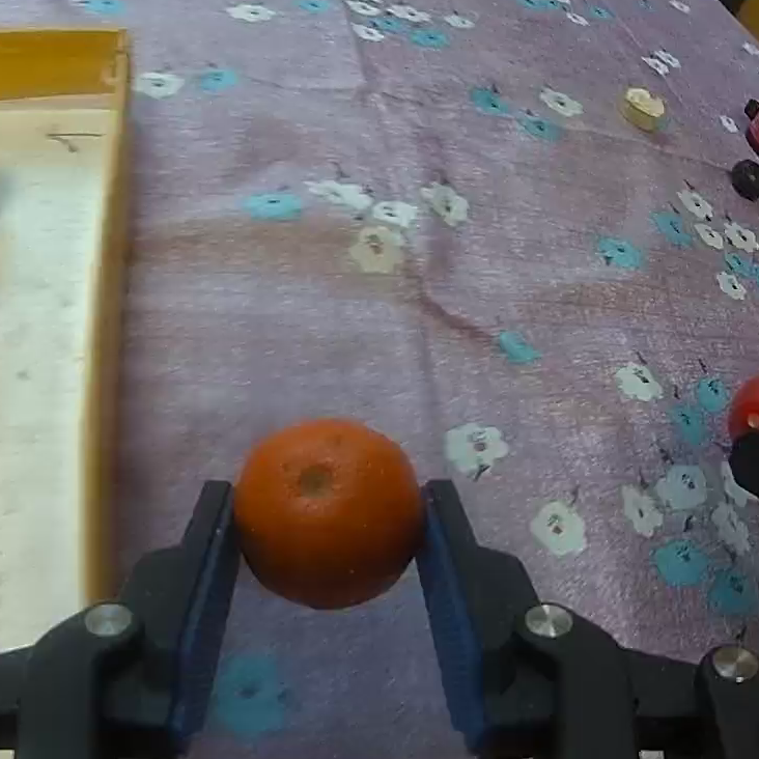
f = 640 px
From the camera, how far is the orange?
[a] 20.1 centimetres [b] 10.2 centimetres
b
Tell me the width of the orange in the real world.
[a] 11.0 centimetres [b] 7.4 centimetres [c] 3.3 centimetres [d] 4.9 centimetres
c
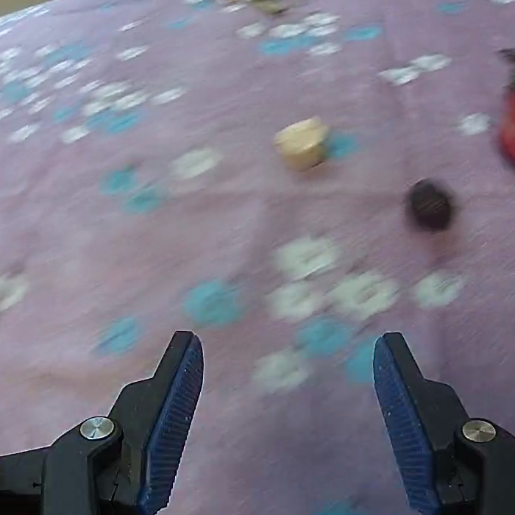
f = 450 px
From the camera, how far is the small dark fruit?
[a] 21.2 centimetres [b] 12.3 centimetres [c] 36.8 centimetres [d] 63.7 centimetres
a
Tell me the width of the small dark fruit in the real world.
2.3 centimetres
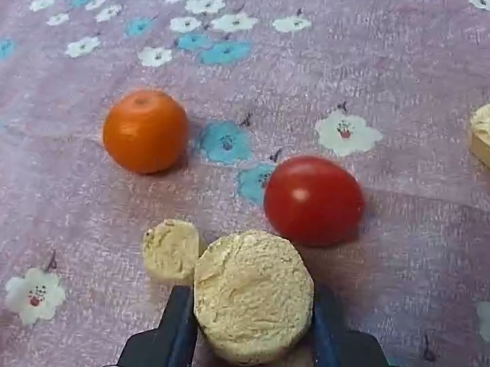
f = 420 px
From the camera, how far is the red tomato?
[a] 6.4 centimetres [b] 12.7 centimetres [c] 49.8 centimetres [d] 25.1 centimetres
b
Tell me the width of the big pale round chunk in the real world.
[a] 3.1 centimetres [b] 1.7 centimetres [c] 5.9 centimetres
a
